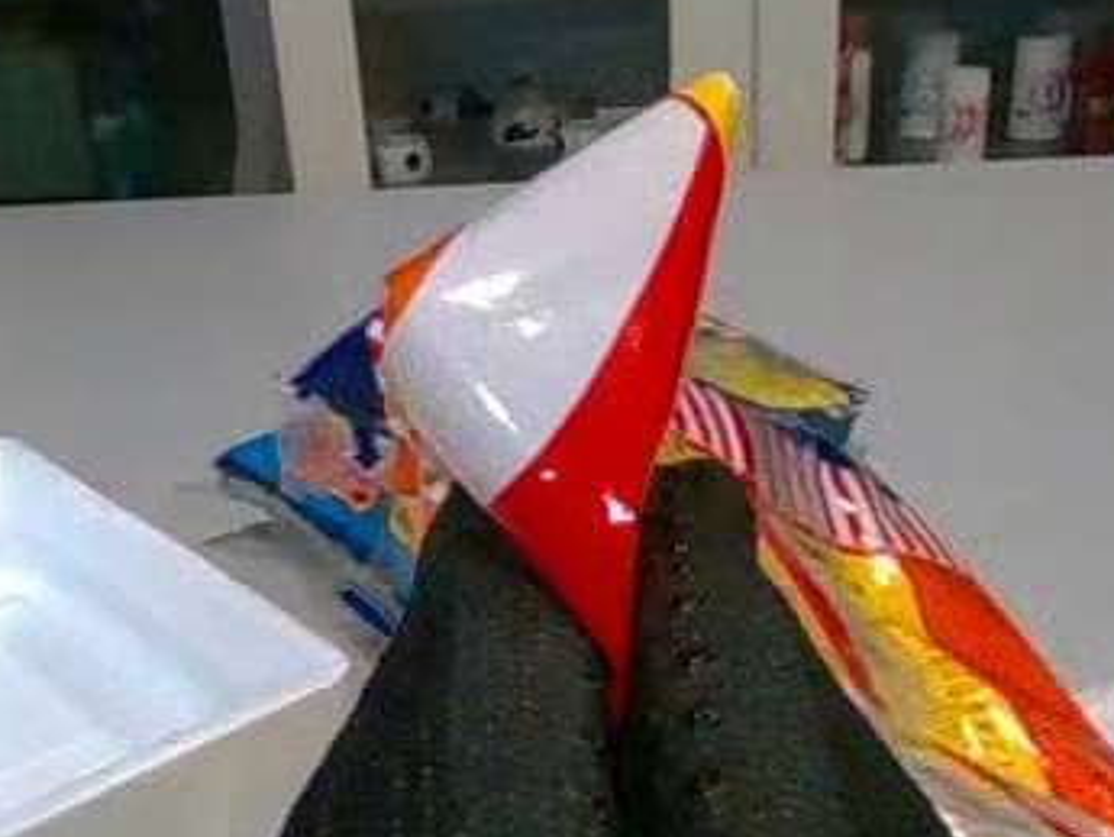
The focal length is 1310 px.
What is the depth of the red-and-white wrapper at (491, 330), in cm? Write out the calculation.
True size ≈ 1.9 cm
Edges: (385, 308), (681, 371)
Apparent size = √((681 − 385)² + (371 − 308)²) = 303 px
Depth = focal length × true size ÷ apparent size = 1310 × 1.9 ÷ 303 = 8.2 cm
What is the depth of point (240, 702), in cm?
21.9
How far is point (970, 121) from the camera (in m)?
0.986
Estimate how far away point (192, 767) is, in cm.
21.1
